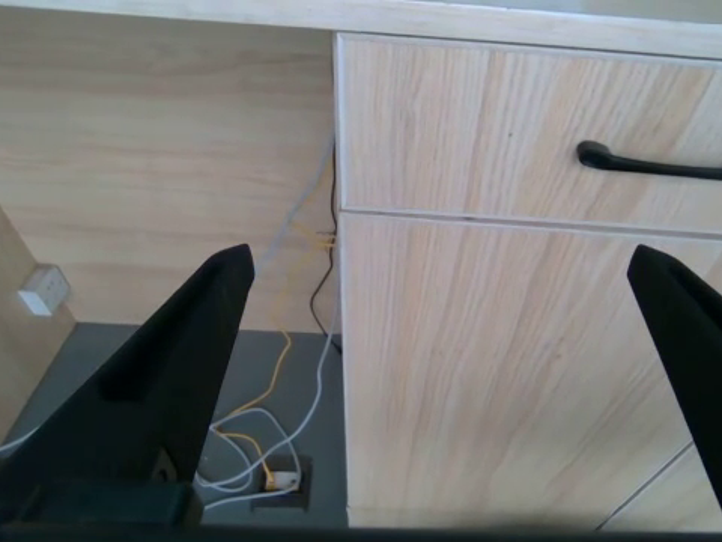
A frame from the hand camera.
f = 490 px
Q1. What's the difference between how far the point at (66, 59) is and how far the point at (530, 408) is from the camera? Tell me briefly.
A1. 37.9 cm farther.

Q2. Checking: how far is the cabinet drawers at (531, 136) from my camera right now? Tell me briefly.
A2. 28.2 cm.

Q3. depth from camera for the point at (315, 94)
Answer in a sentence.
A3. It's roughly 85.7 cm from the lens.

